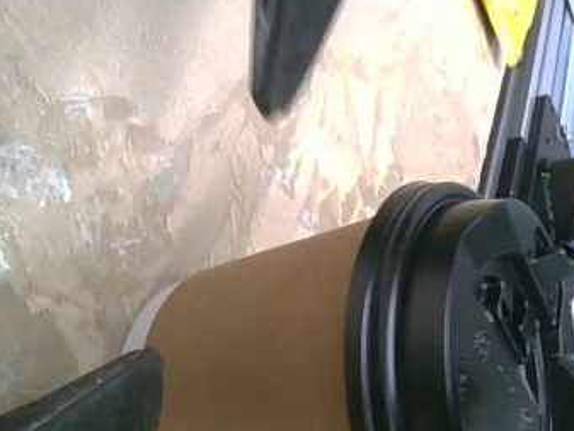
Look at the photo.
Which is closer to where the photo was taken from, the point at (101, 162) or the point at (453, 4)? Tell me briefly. That would be the point at (101, 162).
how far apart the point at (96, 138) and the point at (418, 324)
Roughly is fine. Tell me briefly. It comes to 11 cm.
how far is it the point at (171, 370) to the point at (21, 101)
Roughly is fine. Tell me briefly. I'd say 8 cm.
